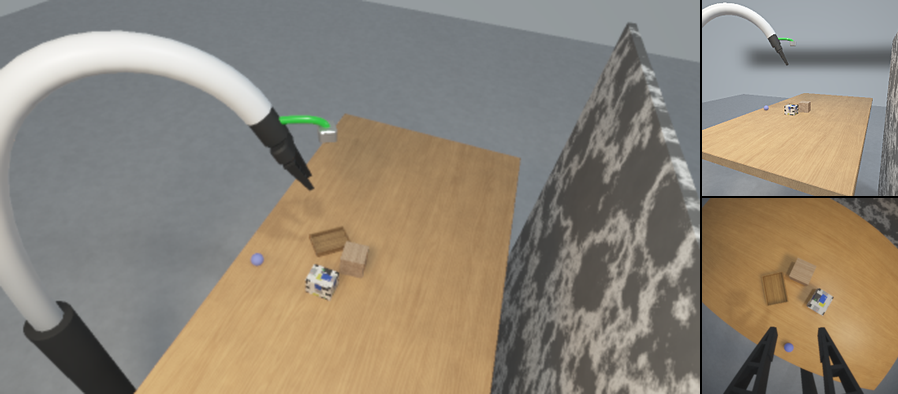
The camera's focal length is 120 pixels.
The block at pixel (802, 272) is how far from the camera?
32 cm
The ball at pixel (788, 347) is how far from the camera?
34 cm
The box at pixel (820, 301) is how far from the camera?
33 cm
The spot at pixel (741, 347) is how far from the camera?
123 cm
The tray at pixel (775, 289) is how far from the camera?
37 cm
